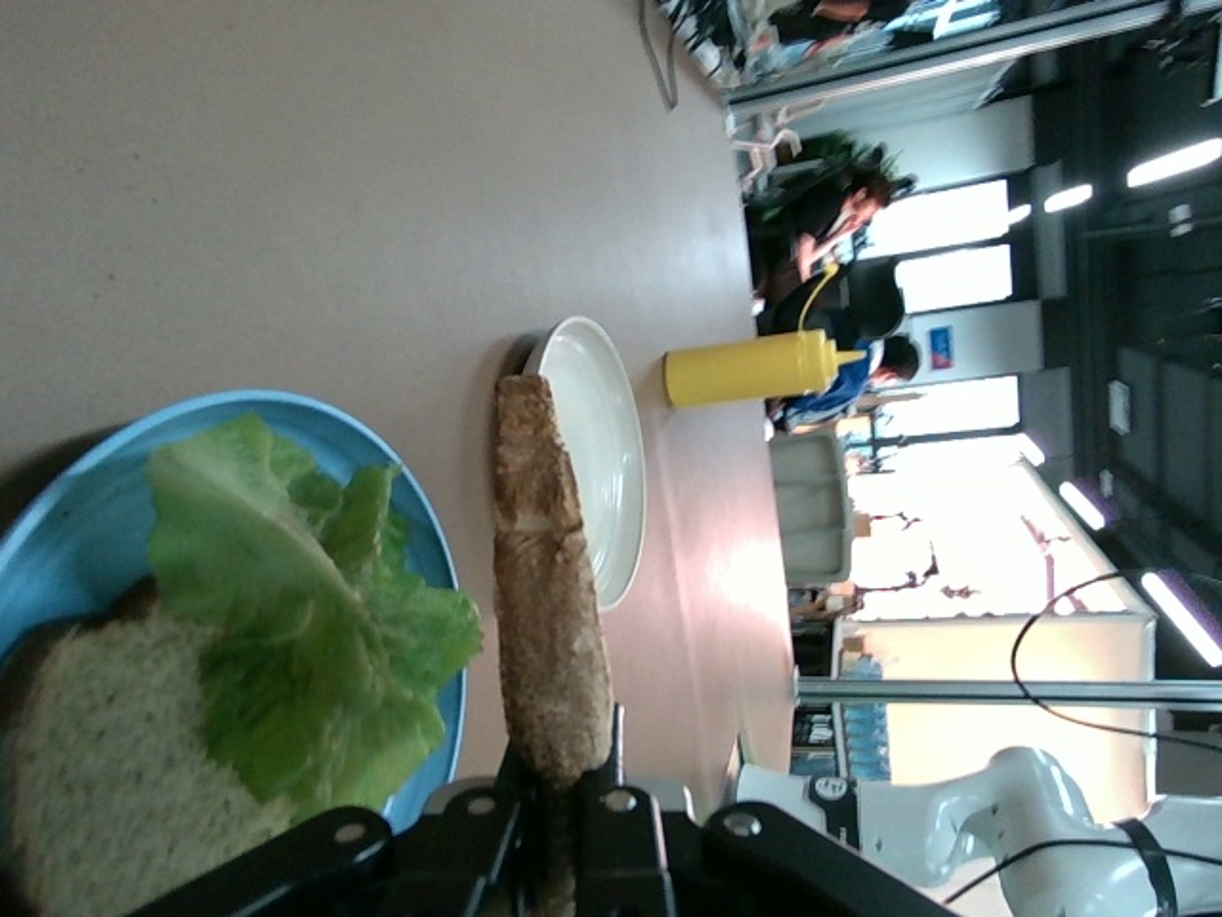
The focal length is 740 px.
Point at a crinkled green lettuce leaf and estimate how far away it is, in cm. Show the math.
Position in the image: (329, 660)
Edges: (256, 416), (383, 804)
Apparent size = √((383 - 256)² + (804 - 416)²) = 408 px
Physical size ≈ 12.7 cm
Depth = focal length × physical size / apparent size = 740 × 12.7 / 408 = 23.0 cm
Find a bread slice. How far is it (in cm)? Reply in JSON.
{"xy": [554, 654], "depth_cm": 13.3}
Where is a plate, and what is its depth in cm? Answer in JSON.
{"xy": [73, 549], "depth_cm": 19.2}
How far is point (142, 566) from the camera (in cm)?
21.3
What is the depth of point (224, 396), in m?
0.220
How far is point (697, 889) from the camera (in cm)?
10.7
